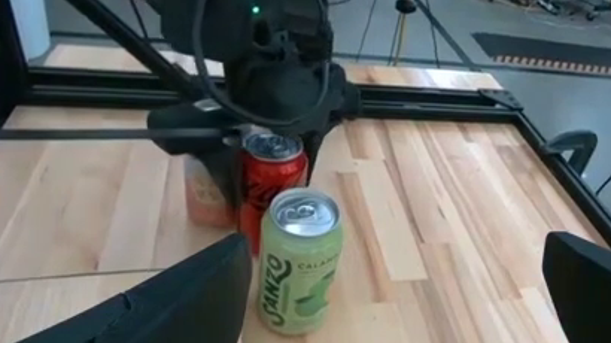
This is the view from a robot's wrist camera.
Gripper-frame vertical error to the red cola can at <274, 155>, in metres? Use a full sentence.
The TCP, moving up or down in the gripper's frame to center on the red cola can at <274, 155>, needs to go 0.084 m down.
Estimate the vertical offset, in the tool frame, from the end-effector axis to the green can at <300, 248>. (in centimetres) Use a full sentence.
The up/down offset of the green can at <300, 248> from the tool axis, in the gripper frame, is 12.6 cm down.
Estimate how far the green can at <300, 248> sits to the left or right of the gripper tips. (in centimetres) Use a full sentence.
Relative to the jaws, the side-to-side position of the green can at <300, 248> is 5.5 cm to the left.
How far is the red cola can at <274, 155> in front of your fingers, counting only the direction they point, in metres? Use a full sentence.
The approach depth from the fingertips to the red cola can at <274, 155> is about 0.307 m.
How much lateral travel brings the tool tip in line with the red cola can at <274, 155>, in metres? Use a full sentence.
Compared with the fingertips, the red cola can at <274, 155> sits off to the side by 0.086 m to the left.
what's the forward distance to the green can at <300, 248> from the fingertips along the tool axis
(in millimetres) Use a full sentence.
The axial distance from the jaws to the green can at <300, 248> is 219 mm.
